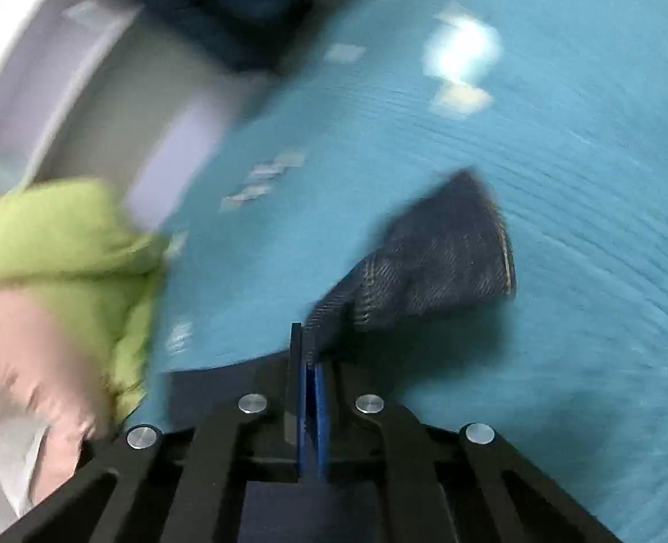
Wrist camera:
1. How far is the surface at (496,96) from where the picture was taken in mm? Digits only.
210
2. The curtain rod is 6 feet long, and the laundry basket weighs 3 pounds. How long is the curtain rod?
The curtain rod is 6 feet long.
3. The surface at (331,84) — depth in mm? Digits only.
454
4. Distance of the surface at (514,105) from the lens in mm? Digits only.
195
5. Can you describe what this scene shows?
A black gripper is holding a piece of dark denim over a blue-teal fabric surface. Green and pink cloth items sit at the left edge, and the upper part of the photo is blurred.
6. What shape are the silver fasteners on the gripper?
The silver fasteners are round.
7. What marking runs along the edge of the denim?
A line of light tan stitching
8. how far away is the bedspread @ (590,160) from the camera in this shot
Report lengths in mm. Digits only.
141
